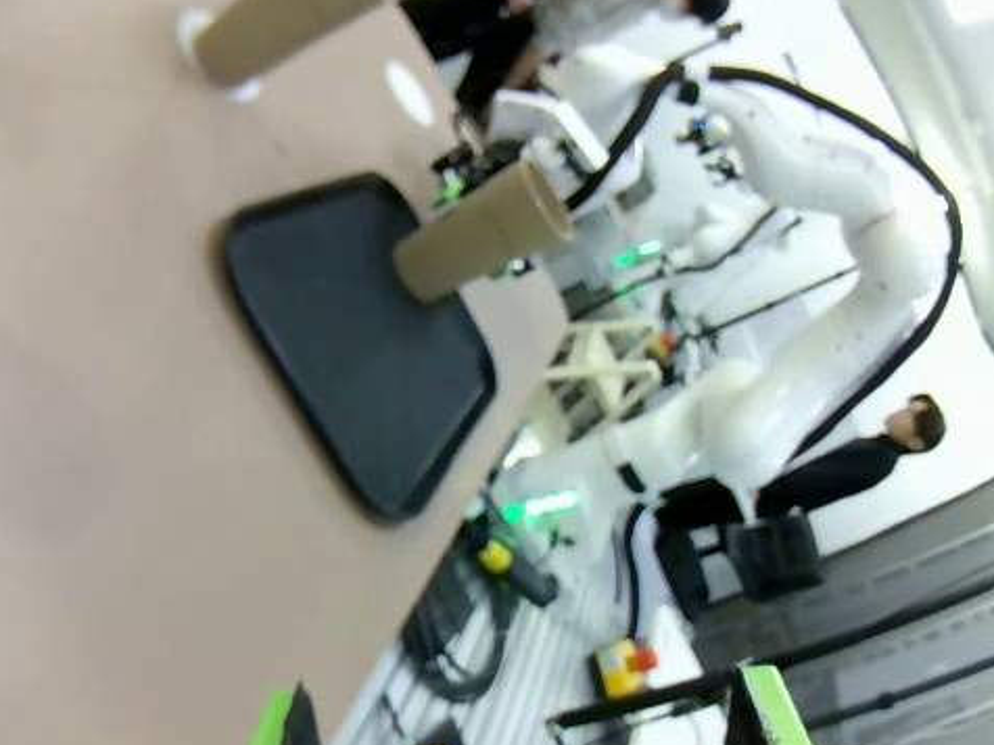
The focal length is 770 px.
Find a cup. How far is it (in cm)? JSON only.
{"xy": [512, 215], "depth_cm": 67.2}
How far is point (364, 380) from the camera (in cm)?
61.0
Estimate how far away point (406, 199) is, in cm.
81.9
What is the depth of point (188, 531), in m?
0.399
